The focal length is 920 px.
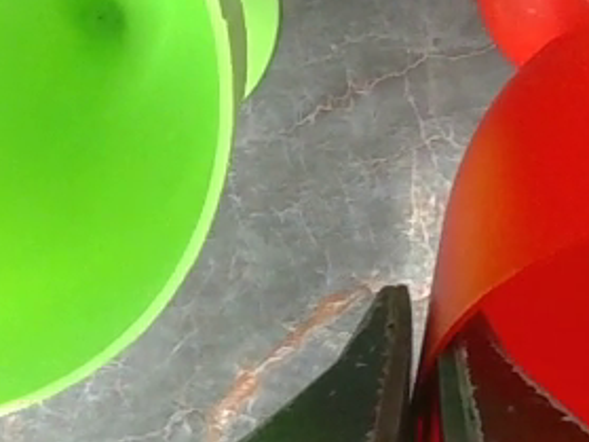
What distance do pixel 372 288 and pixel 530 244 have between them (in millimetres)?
182

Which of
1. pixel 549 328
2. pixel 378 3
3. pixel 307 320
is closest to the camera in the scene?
pixel 549 328

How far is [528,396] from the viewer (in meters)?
0.10

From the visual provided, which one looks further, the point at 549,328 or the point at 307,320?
the point at 307,320

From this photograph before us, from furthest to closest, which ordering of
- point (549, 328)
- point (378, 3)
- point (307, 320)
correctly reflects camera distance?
point (307, 320)
point (378, 3)
point (549, 328)

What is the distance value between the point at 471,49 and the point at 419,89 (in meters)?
0.02

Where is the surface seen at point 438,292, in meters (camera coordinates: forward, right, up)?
(0.121, 0.019, -0.010)

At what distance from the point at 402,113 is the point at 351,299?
2.39 inches

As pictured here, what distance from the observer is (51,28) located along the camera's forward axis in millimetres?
211

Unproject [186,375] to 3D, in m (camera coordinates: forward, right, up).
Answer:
(0.297, -0.032, -0.048)

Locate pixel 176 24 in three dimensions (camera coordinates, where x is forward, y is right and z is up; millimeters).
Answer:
(194, -24, 41)

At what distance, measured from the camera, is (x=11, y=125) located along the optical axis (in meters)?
0.20

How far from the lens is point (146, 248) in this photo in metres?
0.13

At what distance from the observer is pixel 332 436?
0.282 ft

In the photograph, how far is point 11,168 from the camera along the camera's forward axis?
0.603 ft

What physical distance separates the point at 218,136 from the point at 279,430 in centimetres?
3.5

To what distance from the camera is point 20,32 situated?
8.07 inches

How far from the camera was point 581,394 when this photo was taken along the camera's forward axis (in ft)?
0.51

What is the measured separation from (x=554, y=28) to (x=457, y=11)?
30 millimetres

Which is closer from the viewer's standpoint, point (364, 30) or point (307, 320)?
point (364, 30)

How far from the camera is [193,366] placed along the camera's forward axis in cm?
29.6

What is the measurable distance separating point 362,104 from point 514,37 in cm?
4.9

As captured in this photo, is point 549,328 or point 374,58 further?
point 374,58
